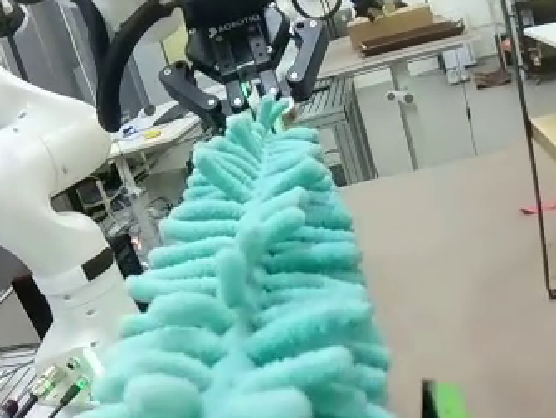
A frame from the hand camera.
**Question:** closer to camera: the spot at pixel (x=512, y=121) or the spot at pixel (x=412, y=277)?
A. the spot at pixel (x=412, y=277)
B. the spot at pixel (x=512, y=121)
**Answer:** A

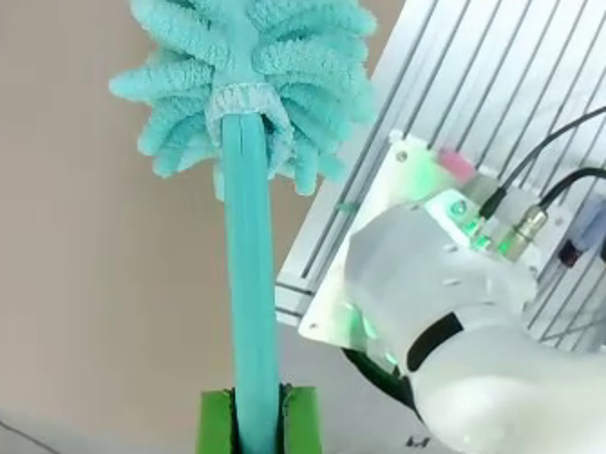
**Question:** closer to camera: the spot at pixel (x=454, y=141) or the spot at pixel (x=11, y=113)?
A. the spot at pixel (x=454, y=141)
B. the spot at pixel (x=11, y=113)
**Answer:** B

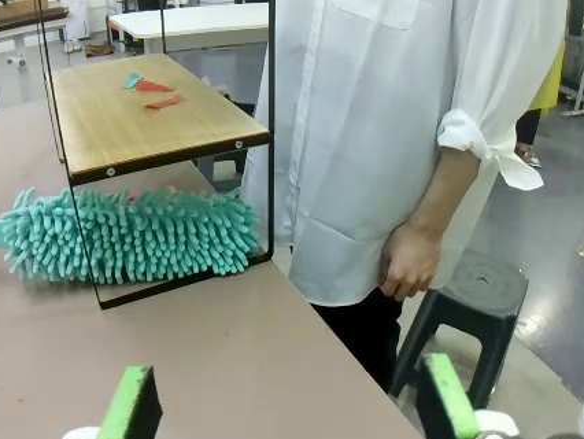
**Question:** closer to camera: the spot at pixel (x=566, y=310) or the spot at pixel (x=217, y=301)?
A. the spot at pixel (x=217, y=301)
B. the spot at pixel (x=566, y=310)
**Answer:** A

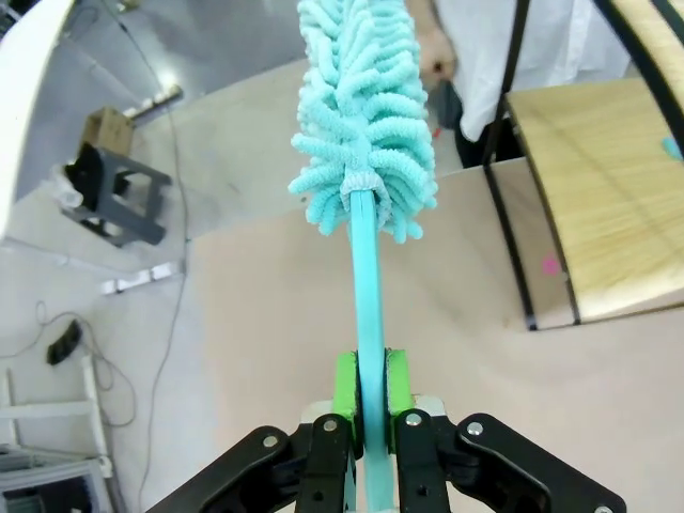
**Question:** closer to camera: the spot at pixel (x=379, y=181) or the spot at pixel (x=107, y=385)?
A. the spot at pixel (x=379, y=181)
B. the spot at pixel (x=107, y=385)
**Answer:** A

